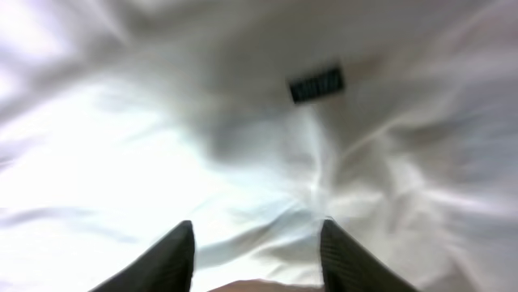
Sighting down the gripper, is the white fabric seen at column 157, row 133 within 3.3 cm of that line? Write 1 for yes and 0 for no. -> 0
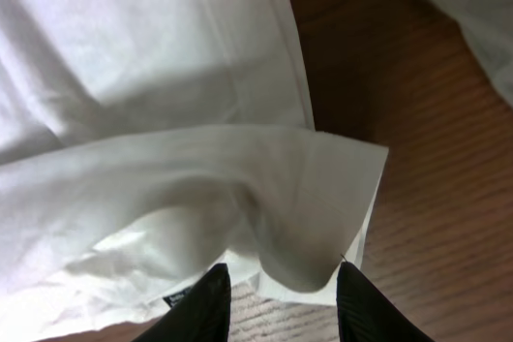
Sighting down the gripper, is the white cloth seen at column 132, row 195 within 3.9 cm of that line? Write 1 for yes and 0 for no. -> 0
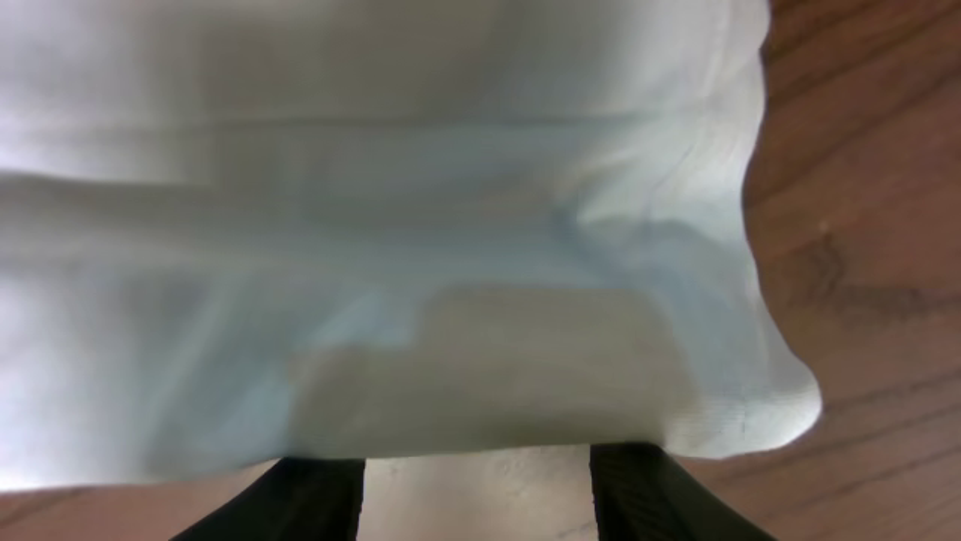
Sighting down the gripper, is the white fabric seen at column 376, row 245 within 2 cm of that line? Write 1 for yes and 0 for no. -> 0
